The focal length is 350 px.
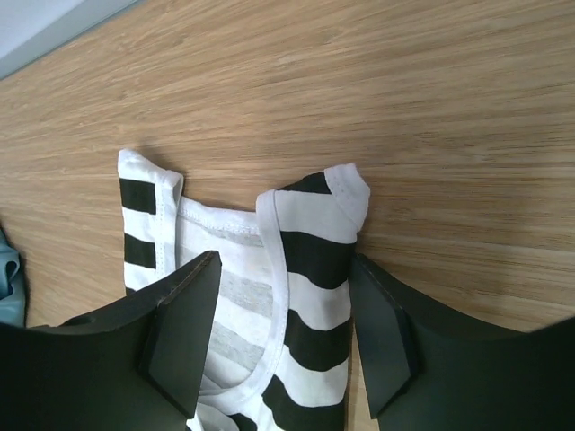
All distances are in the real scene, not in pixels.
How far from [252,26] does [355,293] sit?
5.10 inches

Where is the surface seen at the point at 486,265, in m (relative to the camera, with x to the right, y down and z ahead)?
(0.068, 0.017, 0.119)

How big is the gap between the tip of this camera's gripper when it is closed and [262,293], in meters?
0.038

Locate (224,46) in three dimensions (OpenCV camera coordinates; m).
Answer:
(-0.033, -0.085, 0.177)

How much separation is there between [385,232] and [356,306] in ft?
0.103

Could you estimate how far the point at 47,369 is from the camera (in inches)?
1.91

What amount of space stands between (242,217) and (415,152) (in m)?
0.091

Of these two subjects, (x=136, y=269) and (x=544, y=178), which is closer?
(x=544, y=178)

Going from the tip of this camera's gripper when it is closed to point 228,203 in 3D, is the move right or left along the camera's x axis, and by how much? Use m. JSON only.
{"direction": "left", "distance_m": 0.030}

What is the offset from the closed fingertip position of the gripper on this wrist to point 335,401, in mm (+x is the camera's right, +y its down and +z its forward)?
(23, 64, 4)

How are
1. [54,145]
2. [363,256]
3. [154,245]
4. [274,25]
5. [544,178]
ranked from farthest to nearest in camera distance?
[54,145] > [154,245] > [274,25] > [363,256] > [544,178]

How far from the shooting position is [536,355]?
0.041 m

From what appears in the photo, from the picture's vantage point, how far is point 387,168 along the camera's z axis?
0.136 meters

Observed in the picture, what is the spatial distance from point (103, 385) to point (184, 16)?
19.2 cm

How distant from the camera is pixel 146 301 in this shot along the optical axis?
0.087 metres

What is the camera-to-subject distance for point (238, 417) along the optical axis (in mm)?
201

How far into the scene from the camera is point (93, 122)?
0.268m

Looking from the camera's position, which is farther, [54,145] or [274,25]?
[54,145]

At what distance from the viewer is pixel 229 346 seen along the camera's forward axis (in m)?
0.202

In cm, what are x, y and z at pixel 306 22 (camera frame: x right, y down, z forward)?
(0.8, -8.1, 14.7)

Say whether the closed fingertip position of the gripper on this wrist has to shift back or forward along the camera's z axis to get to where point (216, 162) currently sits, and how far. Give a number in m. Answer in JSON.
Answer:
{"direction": "forward", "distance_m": 0.043}

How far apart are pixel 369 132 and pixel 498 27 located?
52 millimetres

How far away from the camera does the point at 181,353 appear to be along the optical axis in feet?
0.317

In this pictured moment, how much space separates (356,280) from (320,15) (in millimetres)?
107

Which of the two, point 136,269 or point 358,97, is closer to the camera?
point 358,97

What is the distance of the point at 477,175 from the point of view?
11.7 centimetres

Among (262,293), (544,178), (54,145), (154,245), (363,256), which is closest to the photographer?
(544,178)
